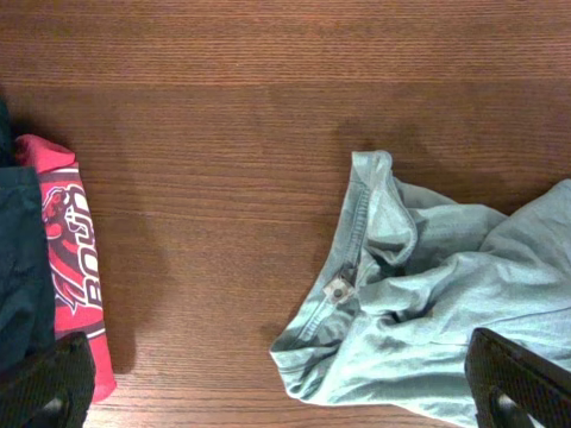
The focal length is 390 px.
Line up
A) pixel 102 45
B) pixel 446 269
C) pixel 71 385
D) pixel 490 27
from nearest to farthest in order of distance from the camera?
pixel 71 385, pixel 446 269, pixel 490 27, pixel 102 45

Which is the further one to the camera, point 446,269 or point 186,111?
point 186,111

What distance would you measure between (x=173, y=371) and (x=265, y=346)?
0.08 m

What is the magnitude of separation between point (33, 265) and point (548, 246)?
1.124 feet

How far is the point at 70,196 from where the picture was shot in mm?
283

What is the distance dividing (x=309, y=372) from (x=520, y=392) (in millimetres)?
236

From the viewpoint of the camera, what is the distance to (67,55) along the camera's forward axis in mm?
302

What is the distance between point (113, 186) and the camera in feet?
1.00

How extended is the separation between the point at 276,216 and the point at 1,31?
266mm

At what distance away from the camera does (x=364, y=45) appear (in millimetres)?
283

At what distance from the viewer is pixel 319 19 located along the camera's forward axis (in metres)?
0.28

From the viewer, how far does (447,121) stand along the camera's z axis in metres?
0.28

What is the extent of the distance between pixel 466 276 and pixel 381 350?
0.264 feet

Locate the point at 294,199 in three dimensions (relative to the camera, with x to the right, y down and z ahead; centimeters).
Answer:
(0.7, -1.1, 29.5)

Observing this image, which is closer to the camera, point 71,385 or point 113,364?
point 71,385

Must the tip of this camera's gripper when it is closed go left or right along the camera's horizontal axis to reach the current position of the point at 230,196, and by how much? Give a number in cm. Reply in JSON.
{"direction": "left", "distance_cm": 4.1}

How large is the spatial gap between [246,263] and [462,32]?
232mm

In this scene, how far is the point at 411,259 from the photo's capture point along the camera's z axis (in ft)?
0.88

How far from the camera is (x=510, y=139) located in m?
0.28

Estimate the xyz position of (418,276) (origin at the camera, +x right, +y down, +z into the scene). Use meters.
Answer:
(0.086, 0.040, 0.250)

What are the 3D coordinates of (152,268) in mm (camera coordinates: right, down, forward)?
(-106, 43, 308)

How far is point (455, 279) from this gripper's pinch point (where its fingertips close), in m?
0.20

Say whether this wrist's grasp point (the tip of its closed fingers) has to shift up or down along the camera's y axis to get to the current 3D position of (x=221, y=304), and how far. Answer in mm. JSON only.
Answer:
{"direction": "down", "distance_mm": 38}

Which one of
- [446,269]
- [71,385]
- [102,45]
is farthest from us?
[102,45]

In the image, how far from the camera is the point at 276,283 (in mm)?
301

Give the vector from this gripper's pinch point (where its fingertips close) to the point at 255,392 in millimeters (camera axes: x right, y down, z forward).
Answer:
(-23, 110, 213)

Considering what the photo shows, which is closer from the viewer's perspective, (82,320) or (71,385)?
(71,385)
